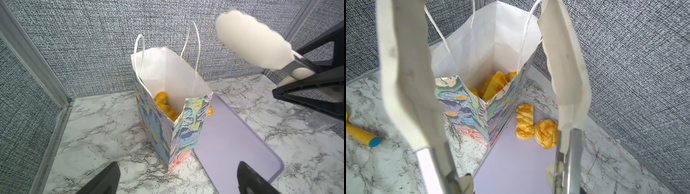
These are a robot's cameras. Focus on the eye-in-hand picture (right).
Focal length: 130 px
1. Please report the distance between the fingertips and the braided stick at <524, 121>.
Approximately 31.3cm.
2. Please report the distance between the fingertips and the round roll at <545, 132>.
Approximately 33.2cm.
